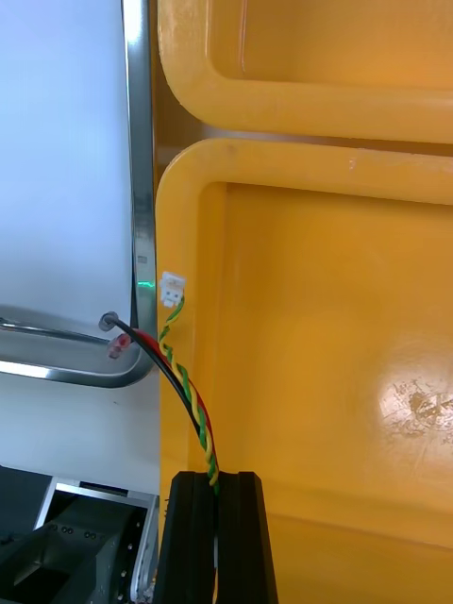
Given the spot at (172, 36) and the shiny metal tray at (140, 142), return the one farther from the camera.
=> shiny metal tray at (140, 142)
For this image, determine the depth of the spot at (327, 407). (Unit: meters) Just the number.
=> 0.251
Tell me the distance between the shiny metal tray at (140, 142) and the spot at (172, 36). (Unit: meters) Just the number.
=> 0.054
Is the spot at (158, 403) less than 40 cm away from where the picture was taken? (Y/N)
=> Y
